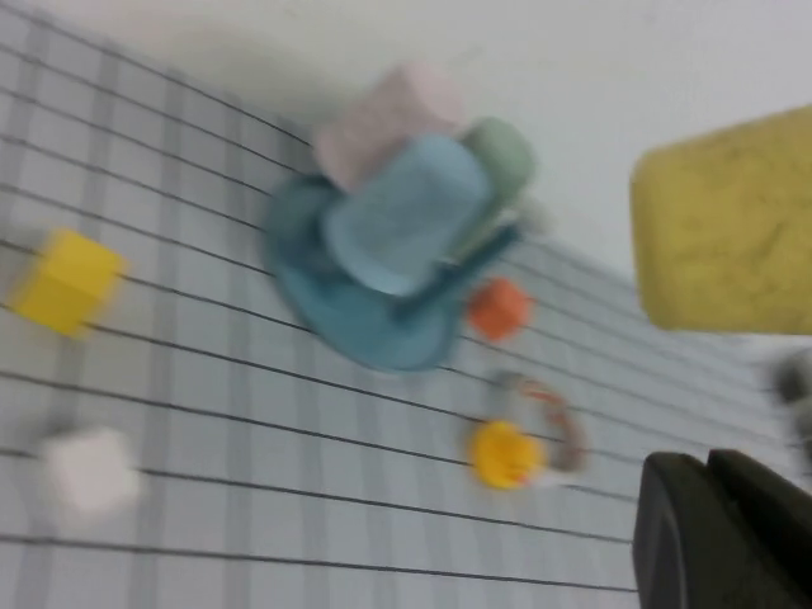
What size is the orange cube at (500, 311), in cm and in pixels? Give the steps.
True span ≈ 4.3 cm
Edge pixels: (480, 290), (518, 329)
Span in the image = √((518 − 480)² + (329 − 290)²) = 54 px
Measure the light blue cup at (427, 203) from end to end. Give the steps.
True span ≈ 10.1 cm
Edge pixels: (348, 272), (477, 161)
Span in the image = √((477 − 348)² + (272 − 161)²) = 170 px
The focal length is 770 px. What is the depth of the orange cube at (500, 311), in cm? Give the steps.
Distance = focal length × true span / span in the image = 770 × 4.3 / 54 = 61.3 cm
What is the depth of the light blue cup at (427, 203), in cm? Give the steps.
Distance = focal length × true span / span in the image = 770 × 10.1 / 170 = 45.7 cm
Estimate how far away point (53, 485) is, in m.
0.343
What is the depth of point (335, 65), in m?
0.623
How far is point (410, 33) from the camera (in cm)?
60.8
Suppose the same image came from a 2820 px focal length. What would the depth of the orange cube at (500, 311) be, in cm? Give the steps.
Distance = focal length × true span / span in the image = 2820 × 4.3 / 54 = 224.6 cm
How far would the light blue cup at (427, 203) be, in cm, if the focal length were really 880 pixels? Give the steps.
Distance = focal length × true span / span in the image = 880 × 10.1 / 170 = 52.3 cm
